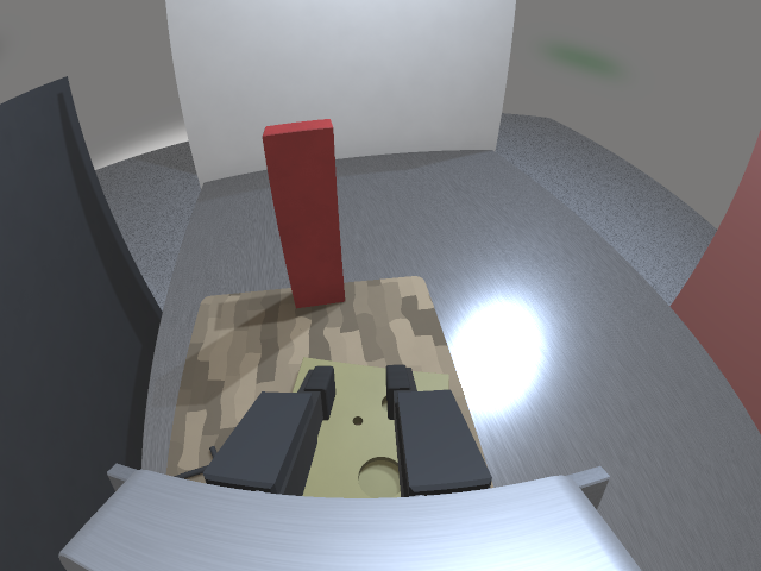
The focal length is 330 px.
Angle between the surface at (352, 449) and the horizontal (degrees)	0
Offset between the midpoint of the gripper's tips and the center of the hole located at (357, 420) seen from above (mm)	42
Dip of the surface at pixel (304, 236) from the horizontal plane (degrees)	90
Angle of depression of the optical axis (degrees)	44
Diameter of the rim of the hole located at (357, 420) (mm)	9
